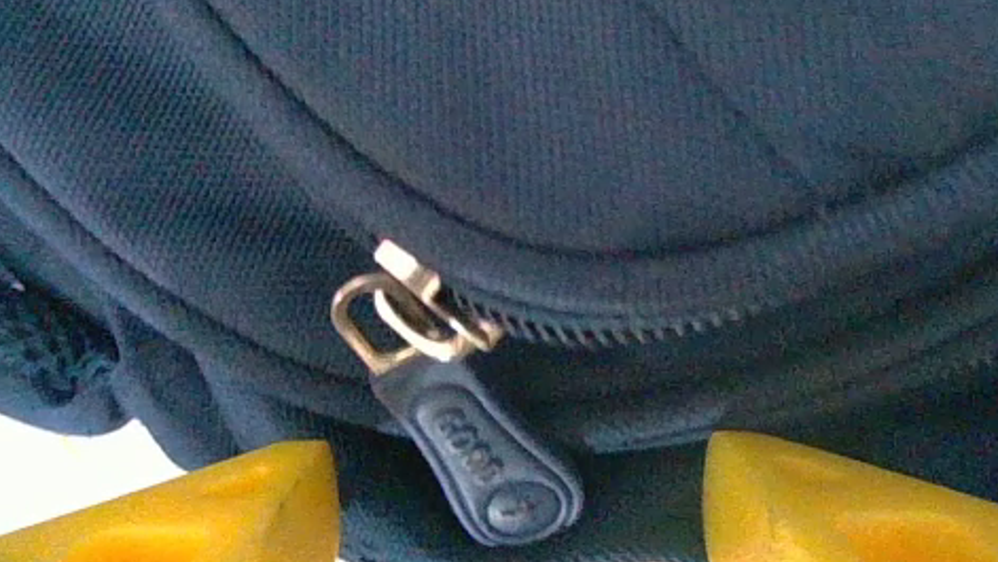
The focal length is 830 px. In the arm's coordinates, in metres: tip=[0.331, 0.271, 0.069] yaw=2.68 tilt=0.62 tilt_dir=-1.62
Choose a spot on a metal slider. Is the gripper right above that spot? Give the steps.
Metal slider: pixel (399, 312)
Where the gripper would land: (520, 475)
Gap right in the picture ≈ -0.008 m
Gap up in the picture ≈ 0.019 m
Picture right, in the arm's axes = (cos(yaw), sin(yaw)) = (cos(2.68), sin(2.68)) = (-0.895, 0.445)
Picture up, in the arm's axes = (-sin(yaw), cos(yaw)) = (-0.445, -0.895)
Move = gap right × picture right + gap up × picture up = -0.008 × (-0.895, 0.445) + 0.019 × (-0.445, -0.895) = (-0.001, -0.021) m
New position = tip + move = (0.331, 0.271) + (-0.001, -0.021) = (0.330, 0.250) m
Length of the move = √((-0.001)² + (-0.021)²) = 0.021 m
Lined up (within 0.02 m)? 0.021 ≥ 0.02, so no
